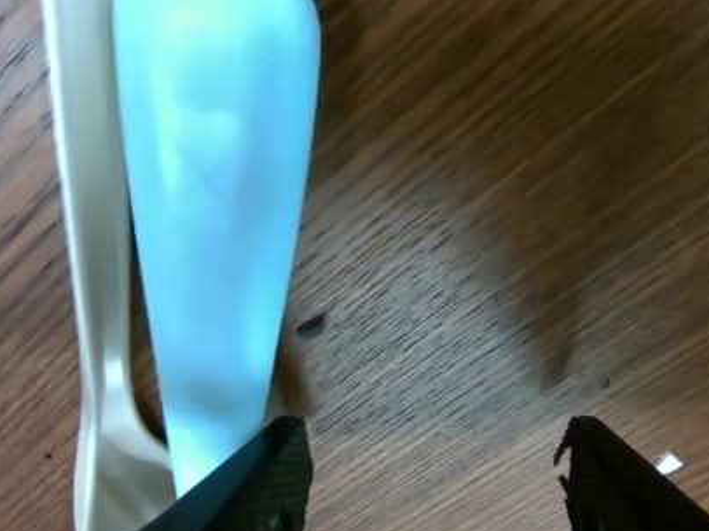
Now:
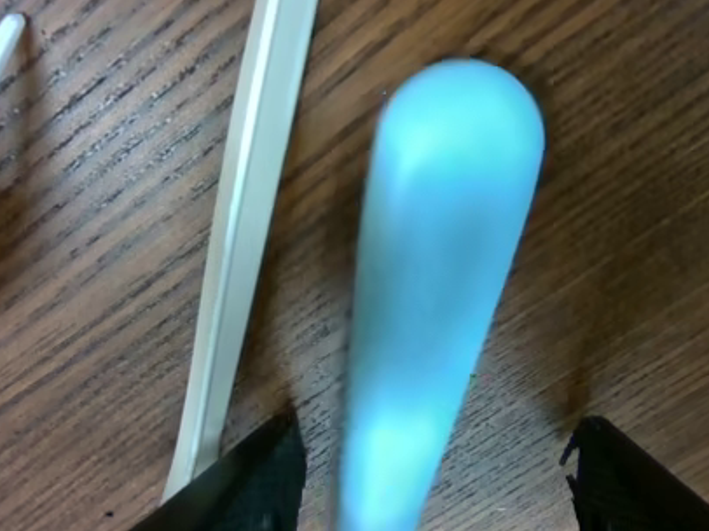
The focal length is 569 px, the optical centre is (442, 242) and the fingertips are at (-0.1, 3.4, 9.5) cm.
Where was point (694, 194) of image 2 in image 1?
[616, 84]
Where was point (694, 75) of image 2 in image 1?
out of view
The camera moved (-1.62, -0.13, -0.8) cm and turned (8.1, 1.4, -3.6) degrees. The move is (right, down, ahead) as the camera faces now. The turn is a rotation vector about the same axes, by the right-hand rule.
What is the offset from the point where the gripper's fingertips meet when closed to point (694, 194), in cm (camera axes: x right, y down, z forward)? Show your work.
In image 1: (616, 84)
Lens distortion: small
With the camera's turn undone = (616, 84) rotated by (-8.1, -1.4, 3.6) degrees = (603, 179)
Disparity in x = 603 - 694 = -91 px
Pixels from centre = 603 - 442 = 161 px
Depth = (focal length * move right - pixels from centre * move ahead) / disparity = (569 * (-1.62) - 161 * (-0.8)) / (-91) = (-921.78 - (-128.8)) / (-91) = -792.98 / (-91) = 8.7 cm
Right of the camera = (x - centre x) * depth / focal length = (694 - 442) * 8.7 / 569 = 3.9 cm
Down from the camera = (y - centre y) * depth / focal length = (194 - 242) * 8.7 / 569 = -0.7 cm
From the fingertips = (right, down, depth) - fingertips = (3.9, -0.7, 8.7) - (-0.1, 3.4, 9.5) = (4.0, -4.1, -0.8) cm
Between the fingers? no
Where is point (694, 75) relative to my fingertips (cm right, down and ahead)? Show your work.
In image 1: out of view, so can't triangulate
Depth ≈ 7.8 cm
Right of the camera = (x - centre x) * depth / focal length = (694 - 442) * 7.8 / 569 = 3.5 cm
Down from the camera = (y - centre y) * depth / focal length = (75 - 242) * 7.8 / 569 = -2.3 cm
From the fingertips = (right, down, depth) - fingertips = (3.5, -2.3, 7.8) - (-0.1, 3.4, 9.5) = (3.6, -5.7, -1.7) cm
Between the fingers? no
